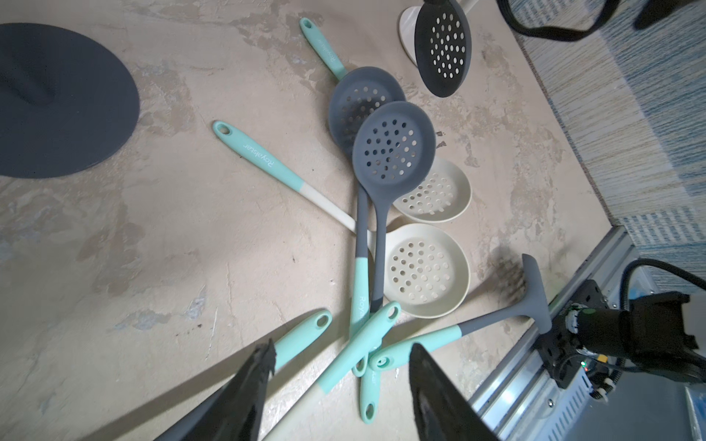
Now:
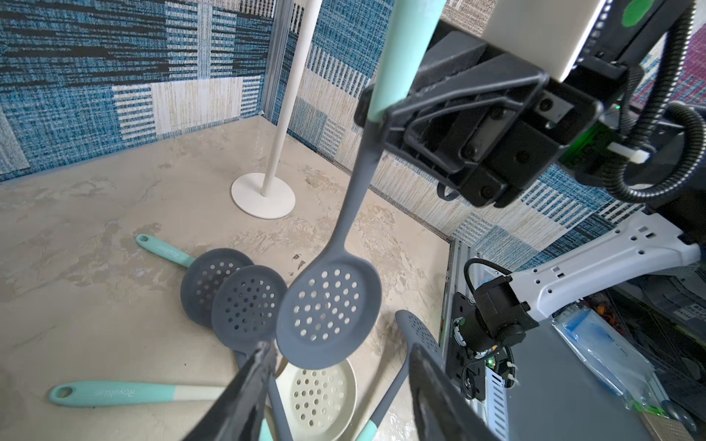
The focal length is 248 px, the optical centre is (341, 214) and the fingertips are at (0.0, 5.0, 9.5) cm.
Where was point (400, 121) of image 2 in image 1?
out of view
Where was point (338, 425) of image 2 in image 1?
[430, 308]
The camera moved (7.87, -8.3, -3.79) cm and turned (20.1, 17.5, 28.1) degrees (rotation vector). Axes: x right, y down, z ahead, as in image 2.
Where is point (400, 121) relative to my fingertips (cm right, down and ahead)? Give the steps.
Match in image 1: out of view, so can't triangulate
Depth by eye ≈ 10.7 cm
Right of the camera ≈ 2.5 cm
Down from the camera ≈ -3.8 cm
From the fingertips = (right, down, depth) - fingertips = (2.5, -3.8, 10.7) - (0.0, 5.0, 9.5) = (2.5, -8.8, 1.2) cm
Between the fingers? no
